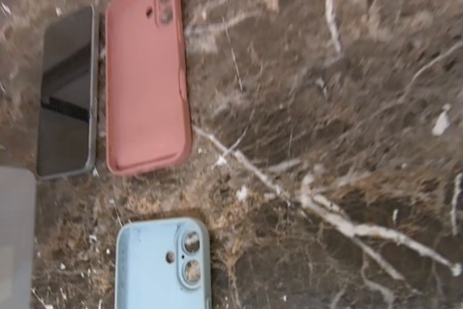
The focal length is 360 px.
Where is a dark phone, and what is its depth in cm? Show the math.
Position in the image: (67, 128)
Edge pixels: (65, 176), (71, 12)
Apparent span = √((71 − 65)² + (176 − 12)²) = 164 px
Actual span ≈ 14.7 cm
Distance from the camera = focal length × actual span ÷ apparent span = 360 × 14.7 ÷ 164 = 32.3 cm
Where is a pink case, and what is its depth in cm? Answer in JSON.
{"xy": [148, 137], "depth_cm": 27.3}
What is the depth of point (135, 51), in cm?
29.5
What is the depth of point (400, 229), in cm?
18.2
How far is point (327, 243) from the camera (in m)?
0.198
